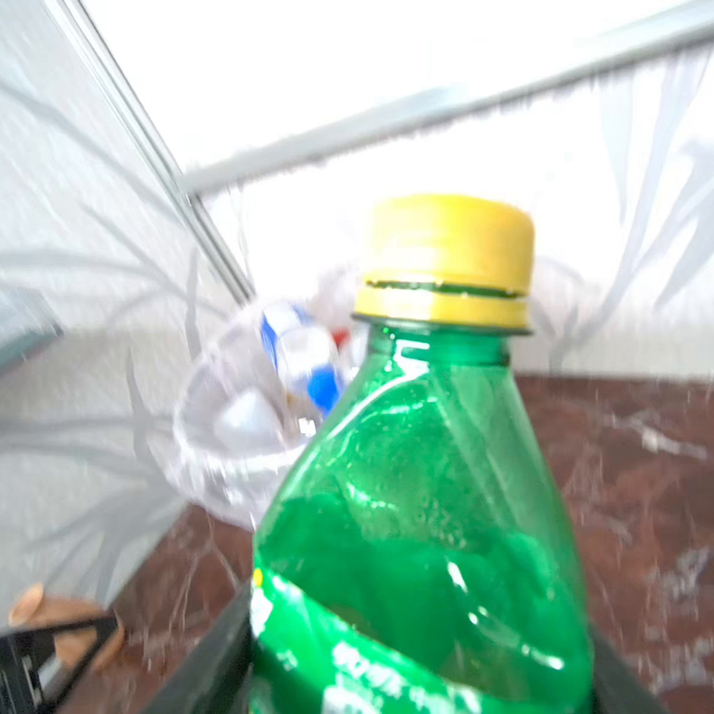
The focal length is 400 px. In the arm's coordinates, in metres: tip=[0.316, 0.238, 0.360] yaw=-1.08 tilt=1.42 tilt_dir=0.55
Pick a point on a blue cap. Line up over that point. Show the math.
Blue cap: pixel (322, 390)
Going straight down, the gripper lands: below the image
Offset right in the image ≈ -0.093 m
Offset up in the image ≈ 0.206 m
Image right, in the arm's axes = (cos(yaw), sin(yaw)) = (cos(-1.08), sin(-1.08)) = (0.471, -0.882)
Image up, in the arm's axes = (-sin(yaw), cos(yaw)) = (0.882, 0.471)
Move = offset right × image right + offset up × image up = -0.093 × (0.471, -0.882) + 0.206 × (0.882, 0.471) = (0.138, 0.179) m
Target = tip + move = (0.316, 0.238) + (0.138, 0.179) = (0.454, 0.417) m
Length of the move = √(0.138² + 0.179²) = 0.226 m
Lined up before moving (within 0.02 m)? 0.226 ≥ 0.02, so no
